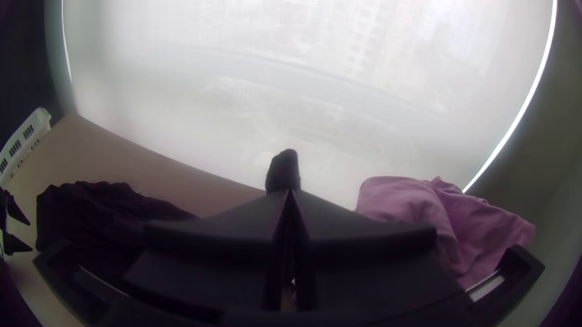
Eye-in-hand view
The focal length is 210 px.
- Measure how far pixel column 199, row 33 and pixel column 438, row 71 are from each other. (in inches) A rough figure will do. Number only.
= 24
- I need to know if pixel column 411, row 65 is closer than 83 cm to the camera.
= yes
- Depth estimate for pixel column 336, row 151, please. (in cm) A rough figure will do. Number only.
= 57
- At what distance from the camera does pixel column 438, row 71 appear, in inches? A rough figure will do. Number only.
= 15
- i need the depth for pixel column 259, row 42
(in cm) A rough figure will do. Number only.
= 45
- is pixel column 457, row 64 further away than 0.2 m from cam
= yes
